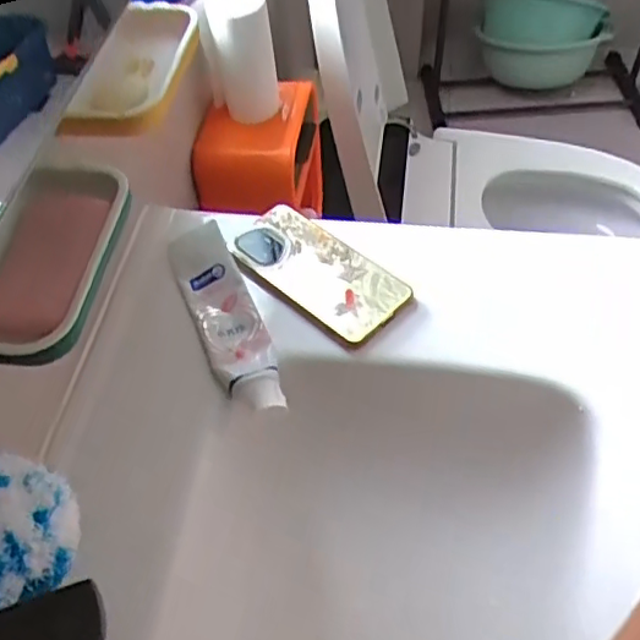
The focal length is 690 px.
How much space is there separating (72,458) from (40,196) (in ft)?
0.723

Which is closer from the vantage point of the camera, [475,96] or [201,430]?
[201,430]

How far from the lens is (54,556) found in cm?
36.3

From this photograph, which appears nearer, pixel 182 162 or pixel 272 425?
pixel 272 425

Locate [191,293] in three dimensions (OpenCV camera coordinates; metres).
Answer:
(-0.109, -0.023, 0.581)

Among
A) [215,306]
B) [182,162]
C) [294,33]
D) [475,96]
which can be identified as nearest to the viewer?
[215,306]

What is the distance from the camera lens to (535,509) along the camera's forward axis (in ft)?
1.677

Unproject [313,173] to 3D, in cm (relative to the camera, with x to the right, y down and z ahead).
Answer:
(-0.8, -19.8, 93.1)

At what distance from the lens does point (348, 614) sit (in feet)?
1.705

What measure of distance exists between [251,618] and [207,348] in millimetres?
207

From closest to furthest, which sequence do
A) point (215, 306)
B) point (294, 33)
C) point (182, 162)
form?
point (215, 306)
point (182, 162)
point (294, 33)

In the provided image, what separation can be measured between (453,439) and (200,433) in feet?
0.633

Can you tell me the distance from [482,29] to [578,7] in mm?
234

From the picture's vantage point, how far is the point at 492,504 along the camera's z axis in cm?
51.7

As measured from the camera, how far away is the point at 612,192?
1277 millimetres

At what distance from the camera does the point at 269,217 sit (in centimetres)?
62.2

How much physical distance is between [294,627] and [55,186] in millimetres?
356

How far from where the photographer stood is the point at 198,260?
1.931 ft

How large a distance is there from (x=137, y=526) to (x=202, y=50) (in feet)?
1.606

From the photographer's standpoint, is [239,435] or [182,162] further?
[182,162]

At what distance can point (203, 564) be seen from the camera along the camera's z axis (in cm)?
52.5

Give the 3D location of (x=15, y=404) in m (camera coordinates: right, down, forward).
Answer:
(-0.246, 0.068, 0.553)

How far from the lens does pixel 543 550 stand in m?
0.507
